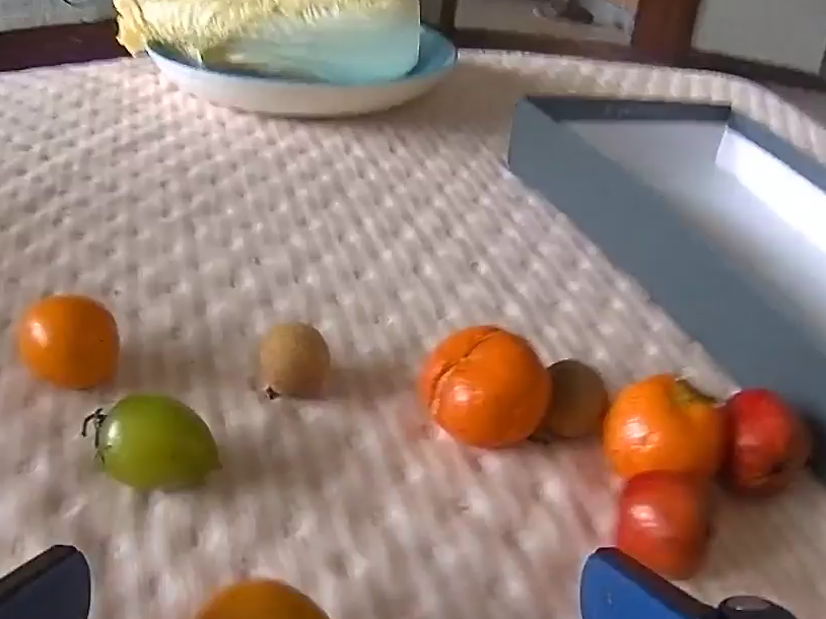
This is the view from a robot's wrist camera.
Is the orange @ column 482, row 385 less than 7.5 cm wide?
Yes
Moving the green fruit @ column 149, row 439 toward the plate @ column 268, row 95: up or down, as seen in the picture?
Up
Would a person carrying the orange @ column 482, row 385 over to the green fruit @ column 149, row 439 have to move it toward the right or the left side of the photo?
Left
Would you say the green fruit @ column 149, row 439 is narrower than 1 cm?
No
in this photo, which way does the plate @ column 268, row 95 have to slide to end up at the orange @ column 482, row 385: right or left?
Right
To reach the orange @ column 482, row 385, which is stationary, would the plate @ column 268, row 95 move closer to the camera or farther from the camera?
Closer
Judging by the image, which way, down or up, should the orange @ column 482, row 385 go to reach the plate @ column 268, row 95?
Up
